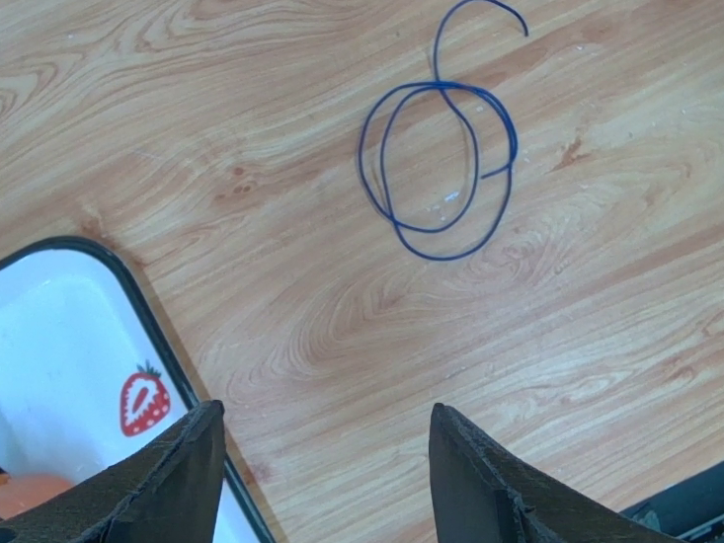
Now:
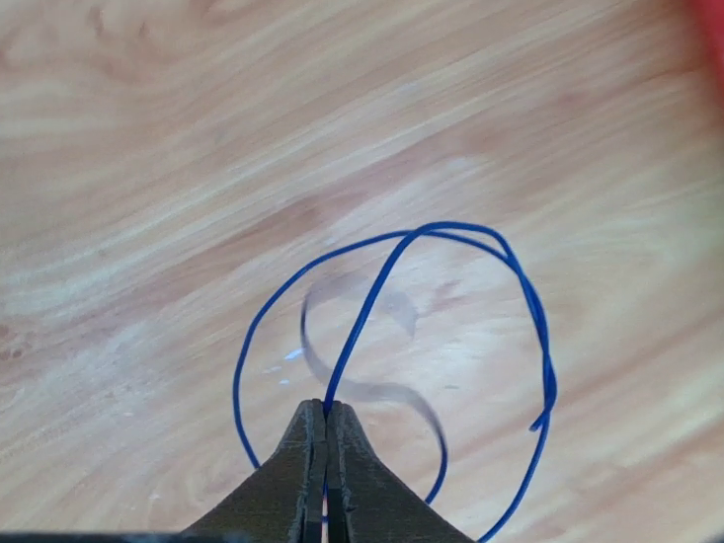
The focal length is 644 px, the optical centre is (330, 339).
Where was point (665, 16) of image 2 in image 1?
out of view
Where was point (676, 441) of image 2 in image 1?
out of view
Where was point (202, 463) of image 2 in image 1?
[377, 282]
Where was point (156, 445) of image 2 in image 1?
[342, 265]
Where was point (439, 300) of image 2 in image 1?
[569, 156]
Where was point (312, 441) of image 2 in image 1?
on the gripper
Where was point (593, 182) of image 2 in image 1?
[698, 61]
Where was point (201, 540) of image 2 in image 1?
on the gripper
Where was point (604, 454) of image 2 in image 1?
out of view
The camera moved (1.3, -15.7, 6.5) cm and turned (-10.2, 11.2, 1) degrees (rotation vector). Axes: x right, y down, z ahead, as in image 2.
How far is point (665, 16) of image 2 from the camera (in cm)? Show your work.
In image 1: out of view, so can't triangulate
Estimated depth ≈ 29.9 cm
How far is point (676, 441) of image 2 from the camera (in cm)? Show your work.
In image 1: out of view, so can't triangulate
Estimated depth ≈ 34.5 cm
